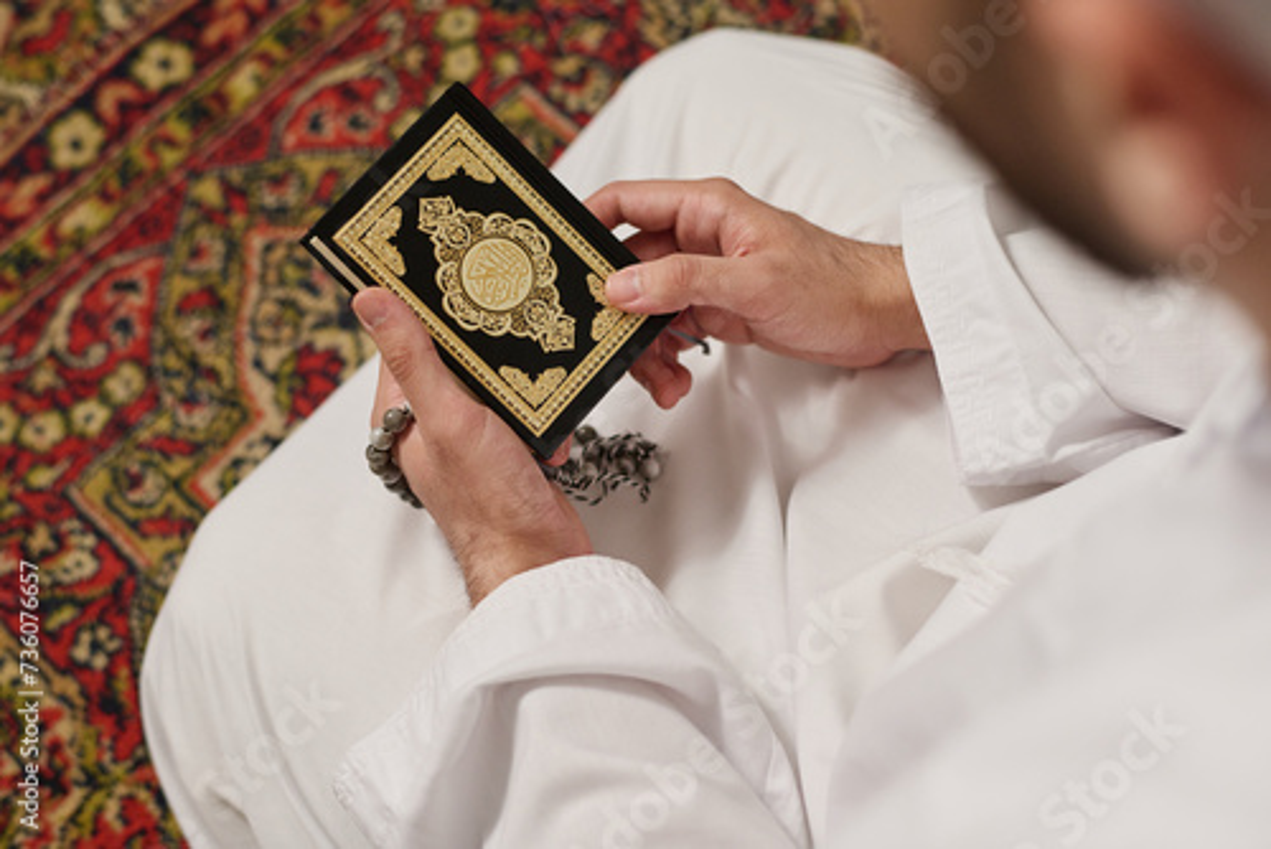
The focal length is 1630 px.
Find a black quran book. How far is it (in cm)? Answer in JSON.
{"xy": [491, 268], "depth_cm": 69.7}
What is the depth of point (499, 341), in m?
0.697
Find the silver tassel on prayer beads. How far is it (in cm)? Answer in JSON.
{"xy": [606, 466], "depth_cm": 73.4}
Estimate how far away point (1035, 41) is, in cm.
38.5
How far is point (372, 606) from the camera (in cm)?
72.0
